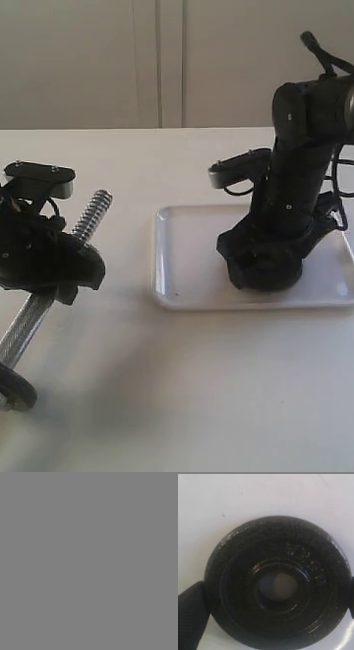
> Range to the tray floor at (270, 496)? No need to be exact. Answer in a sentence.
That's 12 cm.
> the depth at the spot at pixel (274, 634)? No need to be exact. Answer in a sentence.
It's about 12 cm away.
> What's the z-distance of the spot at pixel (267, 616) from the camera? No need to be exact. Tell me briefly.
Roughly 12 cm from the viewpoint.
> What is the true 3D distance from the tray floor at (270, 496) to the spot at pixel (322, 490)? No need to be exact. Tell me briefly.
4 cm
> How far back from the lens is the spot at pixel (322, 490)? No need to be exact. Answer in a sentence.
I'd estimate 12 cm.
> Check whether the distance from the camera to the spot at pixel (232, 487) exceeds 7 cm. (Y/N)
Y
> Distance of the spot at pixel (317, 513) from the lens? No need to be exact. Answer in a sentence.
It's 12 cm away.
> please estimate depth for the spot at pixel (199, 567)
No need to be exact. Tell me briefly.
Approximately 14 cm.
